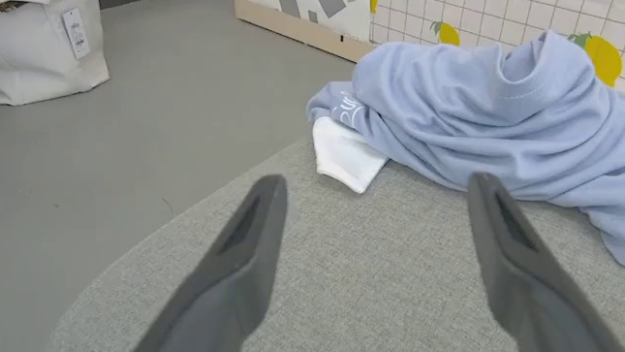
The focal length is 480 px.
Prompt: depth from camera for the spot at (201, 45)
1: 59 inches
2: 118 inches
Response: 1: 59 inches

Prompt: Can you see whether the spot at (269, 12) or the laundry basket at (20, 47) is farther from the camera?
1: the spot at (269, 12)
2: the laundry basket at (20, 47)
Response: 1: the spot at (269, 12)

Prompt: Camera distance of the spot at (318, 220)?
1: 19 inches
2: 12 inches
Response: 2: 12 inches

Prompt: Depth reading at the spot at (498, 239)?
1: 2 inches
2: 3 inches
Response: 2: 3 inches

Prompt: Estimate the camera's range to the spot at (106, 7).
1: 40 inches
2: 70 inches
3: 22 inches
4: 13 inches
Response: 2: 70 inches

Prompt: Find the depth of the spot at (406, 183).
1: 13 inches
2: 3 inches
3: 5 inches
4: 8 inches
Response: 1: 13 inches

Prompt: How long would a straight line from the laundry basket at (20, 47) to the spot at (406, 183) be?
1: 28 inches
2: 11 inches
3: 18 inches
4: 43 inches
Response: 4: 43 inches

